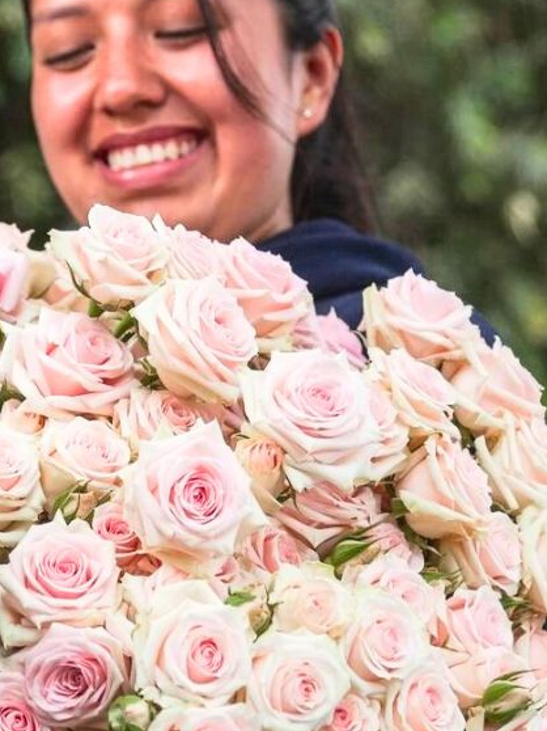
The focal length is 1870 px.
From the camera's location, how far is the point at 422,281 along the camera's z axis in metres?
1.78

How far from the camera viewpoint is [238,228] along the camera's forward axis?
7.19 feet

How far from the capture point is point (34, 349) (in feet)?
5.28

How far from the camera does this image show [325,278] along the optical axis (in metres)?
2.06

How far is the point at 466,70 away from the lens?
4.53 metres

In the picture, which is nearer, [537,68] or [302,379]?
[302,379]

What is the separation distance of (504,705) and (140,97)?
87 centimetres

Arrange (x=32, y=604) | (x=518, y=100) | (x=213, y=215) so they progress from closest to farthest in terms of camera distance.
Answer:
(x=32, y=604)
(x=213, y=215)
(x=518, y=100)

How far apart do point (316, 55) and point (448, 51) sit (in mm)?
2135

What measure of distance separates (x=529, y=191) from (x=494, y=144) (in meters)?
0.15

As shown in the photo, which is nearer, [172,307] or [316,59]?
[172,307]

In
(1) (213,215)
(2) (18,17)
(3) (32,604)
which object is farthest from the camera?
(2) (18,17)

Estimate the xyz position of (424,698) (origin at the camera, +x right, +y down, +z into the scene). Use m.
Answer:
(0.12, 0.27, 1.52)

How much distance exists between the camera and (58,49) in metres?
2.19

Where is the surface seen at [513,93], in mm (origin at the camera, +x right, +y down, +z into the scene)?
(582, -659, 4610)

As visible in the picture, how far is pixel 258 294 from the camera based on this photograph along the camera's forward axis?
5.52 feet

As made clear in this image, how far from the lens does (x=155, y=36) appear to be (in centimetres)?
214

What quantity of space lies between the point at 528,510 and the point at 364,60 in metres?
2.80

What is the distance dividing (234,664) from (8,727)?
0.18 meters

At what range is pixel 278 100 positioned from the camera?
7.40 feet

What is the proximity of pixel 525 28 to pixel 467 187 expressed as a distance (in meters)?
0.53

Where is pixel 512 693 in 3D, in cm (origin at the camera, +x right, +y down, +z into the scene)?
(20, 28, 157)

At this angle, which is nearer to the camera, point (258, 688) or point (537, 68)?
point (258, 688)
